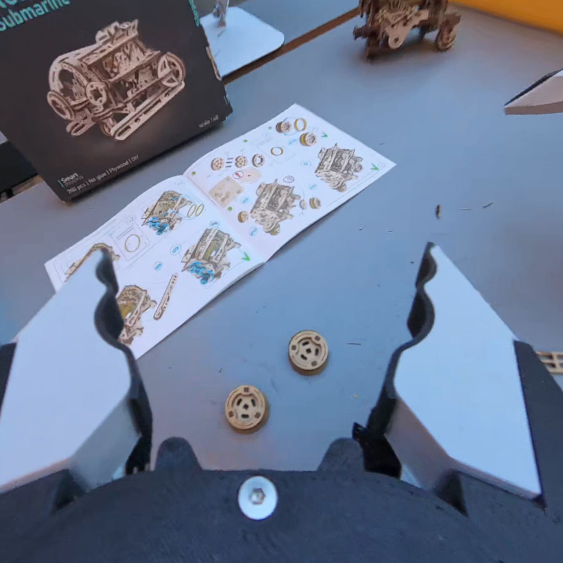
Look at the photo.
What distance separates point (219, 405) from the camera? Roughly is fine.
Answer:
0.22 metres
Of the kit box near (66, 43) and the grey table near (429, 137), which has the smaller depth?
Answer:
the kit box
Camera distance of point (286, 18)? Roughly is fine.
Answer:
0.46 metres
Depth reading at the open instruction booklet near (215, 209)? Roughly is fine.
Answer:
0.30 metres
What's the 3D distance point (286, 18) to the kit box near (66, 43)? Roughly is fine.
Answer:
0.34 metres
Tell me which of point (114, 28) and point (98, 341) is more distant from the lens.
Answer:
point (114, 28)
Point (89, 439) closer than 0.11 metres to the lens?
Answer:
yes
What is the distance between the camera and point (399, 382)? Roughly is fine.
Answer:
0.07 metres
